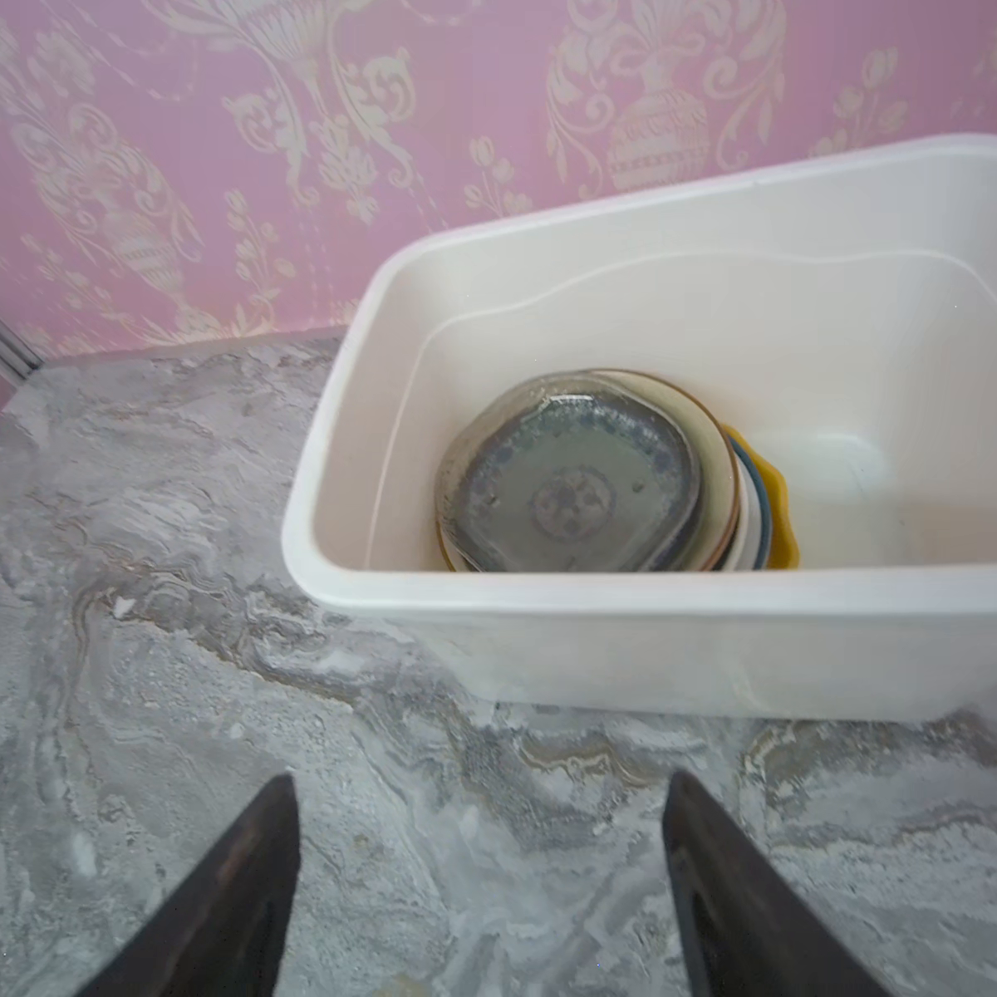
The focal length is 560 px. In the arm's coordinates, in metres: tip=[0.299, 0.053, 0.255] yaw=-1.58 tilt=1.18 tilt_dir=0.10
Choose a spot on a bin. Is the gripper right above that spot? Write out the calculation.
Bin: pixel (711, 606)
Going straight down, the gripper lands at: (594, 927)
Error right in the picture: about 0.059 m
Error up in the picture: about 0.061 m
Picture right, in the arm's axes = (cos(yaw), sin(yaw)) = (cos(-1.58), sin(-1.58)) = (-0.009, -1.000)
Picture up, in the arm's axes = (-sin(yaw), cos(yaw)) = (1.000, -0.009)
Move = error right * picture right + error up * picture up = 0.059 * (-0.009, -1.000) + 0.061 * (1.000, -0.009) = (0.060, -0.060) m
New position = tip + move = (0.299, 0.053) + (0.060, -0.060) = (0.359, -0.007) m
Distance to move = sqrt(0.060^2 + (-0.060)^2) = 0.085 m
Lined up (within 0.02 m)? 0.085 >= 0.02, so no
